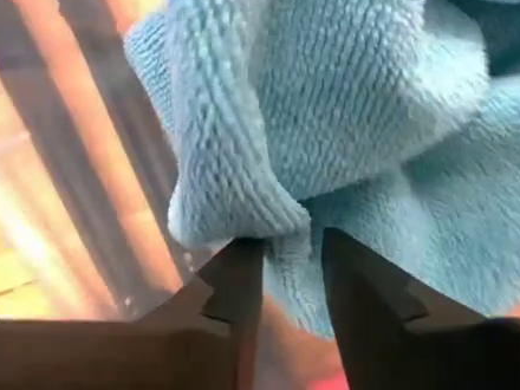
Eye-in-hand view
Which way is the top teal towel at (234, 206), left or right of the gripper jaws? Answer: left
